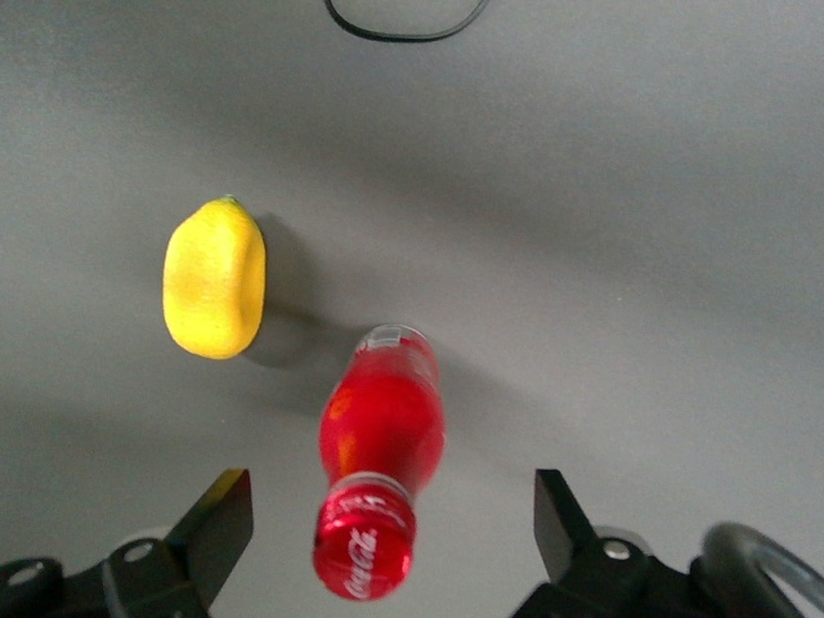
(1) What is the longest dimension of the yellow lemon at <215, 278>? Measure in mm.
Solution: 82 mm
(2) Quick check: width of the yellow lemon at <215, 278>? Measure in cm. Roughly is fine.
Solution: 5 cm
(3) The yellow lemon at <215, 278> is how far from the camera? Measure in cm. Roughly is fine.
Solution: 24 cm
